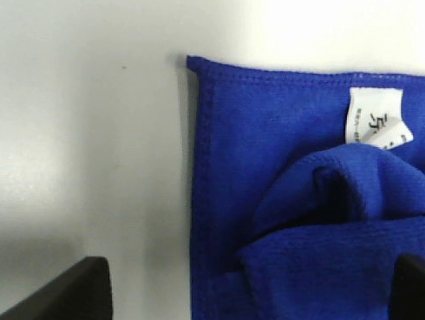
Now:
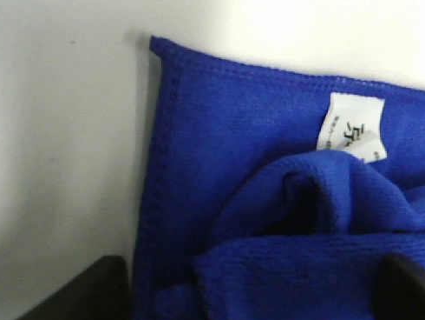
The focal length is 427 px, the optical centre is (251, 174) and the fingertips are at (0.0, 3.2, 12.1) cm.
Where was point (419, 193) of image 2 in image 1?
out of view
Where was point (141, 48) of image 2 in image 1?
[180, 66]
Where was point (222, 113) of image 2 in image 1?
[253, 115]
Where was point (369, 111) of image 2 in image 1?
[390, 101]
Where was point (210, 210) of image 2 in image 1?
[250, 199]
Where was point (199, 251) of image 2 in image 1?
[243, 239]
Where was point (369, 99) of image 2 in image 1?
[388, 90]
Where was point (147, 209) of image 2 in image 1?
[197, 202]
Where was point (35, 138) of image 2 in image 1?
[99, 150]
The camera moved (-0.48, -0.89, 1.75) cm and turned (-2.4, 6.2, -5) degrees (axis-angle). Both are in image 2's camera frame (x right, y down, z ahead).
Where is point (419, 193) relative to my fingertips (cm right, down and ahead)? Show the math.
Same point in image 1: out of view, so can't triangulate
Depth ≈ 16.0 cm
Right of the camera = (x - centre x) * depth / focal length = (419 - 251) * 16.0 / 427 = 6.3 cm
Down from the camera = (y - centre y) * depth / focal length = (193 - 174) * 16.0 / 427 = 0.7 cm
Offset = (right, down, depth) - fingertips = (6.3, 0.7, 16.0) - (0.0, 3.2, 12.1) = (6.3, -2.5, 3.9) cm
Between the fingers? no
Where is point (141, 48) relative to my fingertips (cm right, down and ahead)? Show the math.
Same point in image 1: (180, 66)
Lens distortion: small
Corrected for the turn = (180, 66) rotated by (2.4, -6.2, 5) degrees = (141, 36)
Shift in y = 36 - 48 = -12 px
Pixels from centre = 36 - 174 = -138 px
Depth = (focal length * move down - pixels from centre * move ahead) / shift = (427 * (-0.89) - (-138) * 1.75) / (-12) = (-380.03 - (-241.5)) / (-12) = -138.53 / (-12) = 11.5 cm
Right of the camera = (x - centre x) * depth / focal length = (141 - 251) * 11.5 / 427 = -3.0 cm
Down from the camera = (y - centre y) * depth / focal length = (48 - 174) * 11.5 / 427 = -3.4 cm
Offset = (right, down, depth) - fingertips = (-3.0, -3.4, 11.5) - (0.0, 3.2, 12.1) = (-3.0, -6.6, -0.6) cm
Between the fingers? no
